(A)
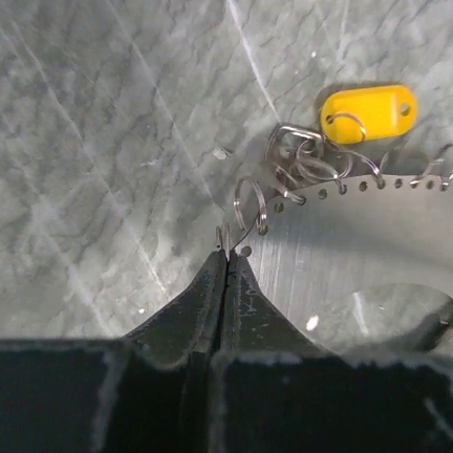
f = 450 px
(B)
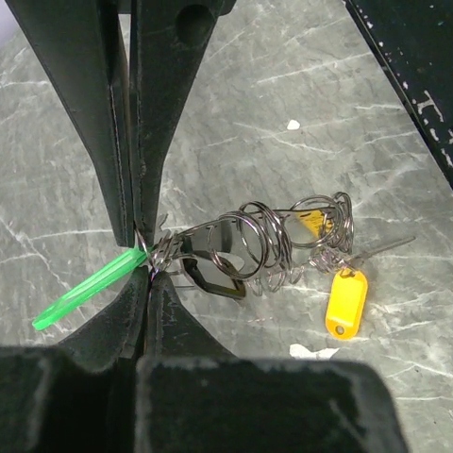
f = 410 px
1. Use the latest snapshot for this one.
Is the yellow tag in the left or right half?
Right
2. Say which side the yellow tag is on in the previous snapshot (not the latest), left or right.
Right
